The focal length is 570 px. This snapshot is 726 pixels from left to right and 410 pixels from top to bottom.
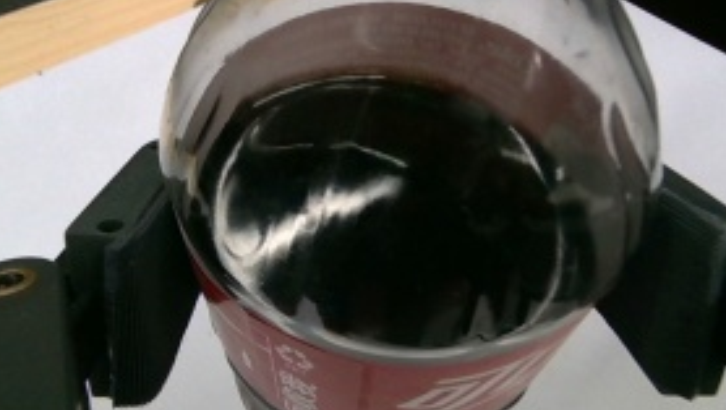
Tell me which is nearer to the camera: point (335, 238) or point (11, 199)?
point (335, 238)

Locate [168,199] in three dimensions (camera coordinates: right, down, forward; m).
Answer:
(-0.029, -0.001, 0.083)

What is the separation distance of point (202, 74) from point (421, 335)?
0.135 feet

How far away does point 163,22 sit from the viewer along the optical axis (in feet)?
1.308

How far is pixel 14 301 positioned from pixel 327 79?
0.045 m

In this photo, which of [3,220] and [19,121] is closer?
[3,220]

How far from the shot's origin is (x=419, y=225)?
6.4cm

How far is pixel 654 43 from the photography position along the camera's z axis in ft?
1.389

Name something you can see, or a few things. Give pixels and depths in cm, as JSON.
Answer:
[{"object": "cola bottle", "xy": [406, 205], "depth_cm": 6.4}]

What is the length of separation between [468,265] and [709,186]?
33.7 cm

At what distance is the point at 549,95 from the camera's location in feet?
0.205

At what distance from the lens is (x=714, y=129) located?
1.222 feet

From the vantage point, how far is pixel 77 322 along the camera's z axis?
0.073 meters

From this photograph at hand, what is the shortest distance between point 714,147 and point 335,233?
37.4 centimetres

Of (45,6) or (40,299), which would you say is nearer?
(40,299)

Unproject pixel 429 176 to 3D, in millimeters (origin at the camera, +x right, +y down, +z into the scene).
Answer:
(7, -3, 64)

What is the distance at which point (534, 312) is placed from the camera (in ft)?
0.217

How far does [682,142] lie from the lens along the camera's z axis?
363 mm
